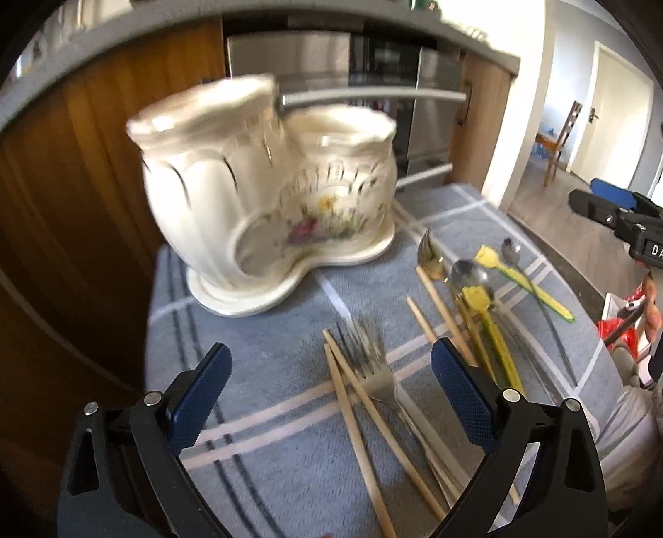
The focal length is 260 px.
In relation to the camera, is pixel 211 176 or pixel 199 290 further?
pixel 199 290

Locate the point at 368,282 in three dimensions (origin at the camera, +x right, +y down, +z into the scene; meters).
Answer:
(0.031, 0.007, 0.216)

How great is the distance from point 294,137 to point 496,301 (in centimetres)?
21.5

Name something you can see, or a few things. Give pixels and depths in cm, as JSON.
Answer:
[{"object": "gold fork", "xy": [429, 254], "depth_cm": 22.3}, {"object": "steel spoon", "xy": [468, 273], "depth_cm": 20.6}, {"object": "grey checked cloth", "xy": [264, 364], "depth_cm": 16.7}]

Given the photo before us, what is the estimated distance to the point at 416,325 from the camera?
18.8 centimetres

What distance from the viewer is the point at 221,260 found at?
13.5cm

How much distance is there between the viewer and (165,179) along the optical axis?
0.097 meters

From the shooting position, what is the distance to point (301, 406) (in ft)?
0.488

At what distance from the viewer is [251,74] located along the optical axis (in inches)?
10.20

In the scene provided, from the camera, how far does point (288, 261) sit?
7.13 inches

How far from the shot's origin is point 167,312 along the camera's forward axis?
191mm

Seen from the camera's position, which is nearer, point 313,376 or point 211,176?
point 211,176

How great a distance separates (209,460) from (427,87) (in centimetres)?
70.4

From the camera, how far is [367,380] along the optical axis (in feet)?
0.526

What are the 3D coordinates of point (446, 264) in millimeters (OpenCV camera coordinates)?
(111, -9, 230)

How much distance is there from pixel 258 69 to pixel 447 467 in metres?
0.465

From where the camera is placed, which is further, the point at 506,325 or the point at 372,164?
the point at 506,325

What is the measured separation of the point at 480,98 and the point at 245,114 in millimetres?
858
